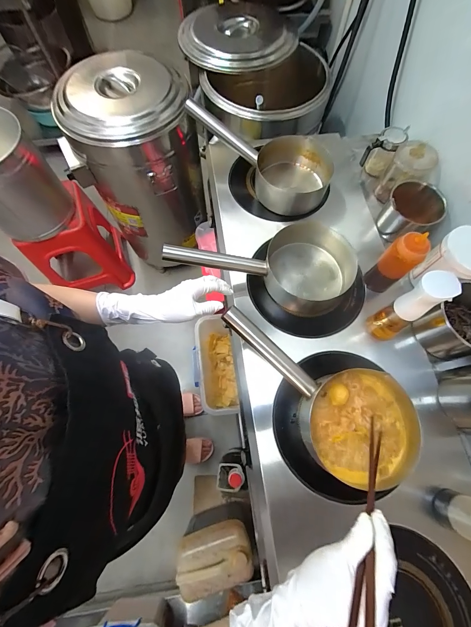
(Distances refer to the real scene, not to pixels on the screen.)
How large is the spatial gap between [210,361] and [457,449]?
0.737m

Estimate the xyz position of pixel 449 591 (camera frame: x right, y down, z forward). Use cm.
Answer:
(36.4, 47.4, 46.7)

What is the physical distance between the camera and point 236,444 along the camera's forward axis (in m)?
1.238

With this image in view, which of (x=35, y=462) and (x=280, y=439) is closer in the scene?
(x=35, y=462)

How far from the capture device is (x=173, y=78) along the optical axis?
0.937 meters

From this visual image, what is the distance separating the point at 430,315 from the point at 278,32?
1231 mm

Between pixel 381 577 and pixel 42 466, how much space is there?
325 mm

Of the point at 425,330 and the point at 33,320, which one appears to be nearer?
the point at 33,320

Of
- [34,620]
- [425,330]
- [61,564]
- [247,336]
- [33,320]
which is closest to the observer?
[34,620]

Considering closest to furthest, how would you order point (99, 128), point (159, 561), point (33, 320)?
point (33, 320) → point (99, 128) → point (159, 561)

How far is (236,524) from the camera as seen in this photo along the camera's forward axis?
3.070 feet

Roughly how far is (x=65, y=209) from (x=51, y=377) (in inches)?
43.44

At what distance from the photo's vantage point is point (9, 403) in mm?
206

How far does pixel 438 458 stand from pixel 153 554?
3.710 ft

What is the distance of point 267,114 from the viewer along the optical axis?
88.2 cm

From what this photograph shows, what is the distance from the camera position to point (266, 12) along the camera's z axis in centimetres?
100.0

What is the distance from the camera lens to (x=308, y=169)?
0.819 metres

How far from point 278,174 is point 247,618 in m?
0.943

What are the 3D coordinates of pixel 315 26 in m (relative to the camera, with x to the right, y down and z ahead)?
(0.335, -1.199, 1.141)

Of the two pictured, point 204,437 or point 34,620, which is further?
point 204,437

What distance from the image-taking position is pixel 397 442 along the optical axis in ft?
1.721

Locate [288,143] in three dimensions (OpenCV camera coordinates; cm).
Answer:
(15.0, -48.5, 77.9)

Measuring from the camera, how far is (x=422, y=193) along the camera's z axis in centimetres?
69.4
